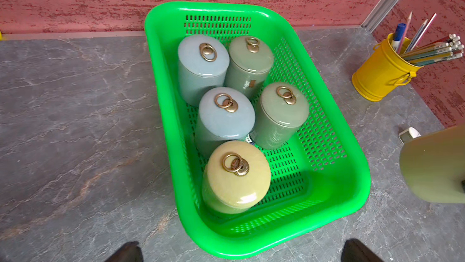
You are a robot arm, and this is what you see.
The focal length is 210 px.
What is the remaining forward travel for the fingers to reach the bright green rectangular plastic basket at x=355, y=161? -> Approximately 191 mm
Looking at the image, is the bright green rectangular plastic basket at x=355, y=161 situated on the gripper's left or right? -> Right
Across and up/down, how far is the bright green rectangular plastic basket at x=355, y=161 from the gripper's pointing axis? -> 166 mm right; 85 mm down
